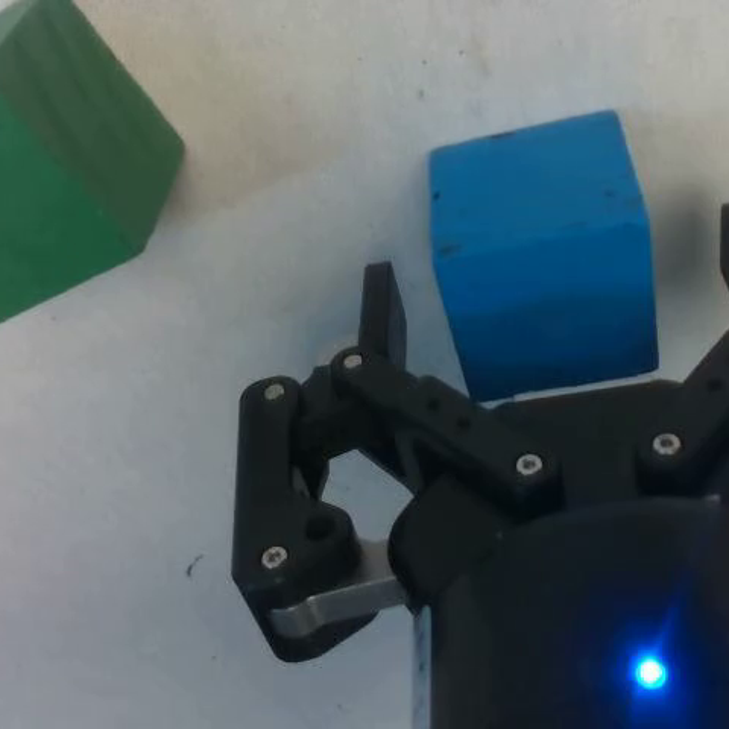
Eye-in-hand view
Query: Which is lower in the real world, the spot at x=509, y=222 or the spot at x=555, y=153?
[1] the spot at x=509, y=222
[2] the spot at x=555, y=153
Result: 2
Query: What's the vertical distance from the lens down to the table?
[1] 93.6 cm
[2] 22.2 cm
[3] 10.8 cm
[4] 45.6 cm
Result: 2
